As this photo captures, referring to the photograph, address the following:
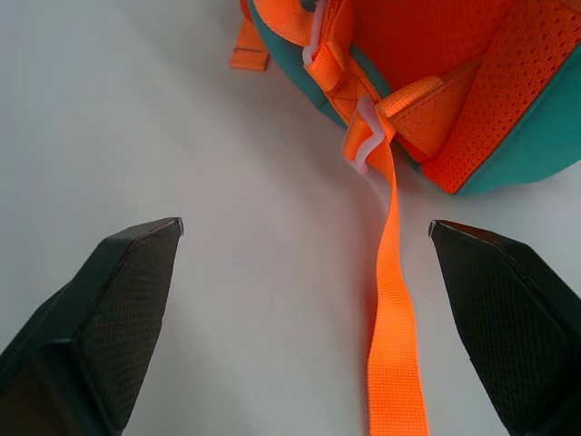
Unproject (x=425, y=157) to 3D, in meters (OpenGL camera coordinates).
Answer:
(0.067, 0.029, -0.171)

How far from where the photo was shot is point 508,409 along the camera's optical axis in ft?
0.22

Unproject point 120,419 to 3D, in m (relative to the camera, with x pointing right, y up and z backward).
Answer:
(-0.031, -0.038, -0.067)

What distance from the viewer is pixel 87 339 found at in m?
0.06

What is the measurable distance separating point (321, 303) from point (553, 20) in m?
0.13

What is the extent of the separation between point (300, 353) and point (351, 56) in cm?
14.5

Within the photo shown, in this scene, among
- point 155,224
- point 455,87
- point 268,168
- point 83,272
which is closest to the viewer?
point 83,272

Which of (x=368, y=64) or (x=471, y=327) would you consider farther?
(x=368, y=64)

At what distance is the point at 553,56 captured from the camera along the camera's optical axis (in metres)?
0.10

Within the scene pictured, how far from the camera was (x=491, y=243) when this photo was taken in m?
0.07

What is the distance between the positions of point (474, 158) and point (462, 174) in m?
0.01

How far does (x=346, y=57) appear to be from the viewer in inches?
6.97

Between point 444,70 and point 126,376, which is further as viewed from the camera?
point 444,70

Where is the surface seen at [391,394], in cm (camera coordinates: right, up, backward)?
(4.2, -6.9, -14.0)

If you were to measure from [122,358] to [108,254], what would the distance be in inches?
0.77

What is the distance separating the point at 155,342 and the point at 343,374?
93mm

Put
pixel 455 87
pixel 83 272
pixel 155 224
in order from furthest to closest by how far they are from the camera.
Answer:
pixel 455 87, pixel 155 224, pixel 83 272

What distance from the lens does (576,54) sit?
0.329 feet

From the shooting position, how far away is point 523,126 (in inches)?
4.92

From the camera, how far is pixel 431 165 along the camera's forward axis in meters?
0.17

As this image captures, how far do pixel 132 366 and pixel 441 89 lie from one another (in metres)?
0.14

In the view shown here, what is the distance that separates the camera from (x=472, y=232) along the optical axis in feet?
0.28

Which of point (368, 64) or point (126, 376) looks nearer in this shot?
point (126, 376)
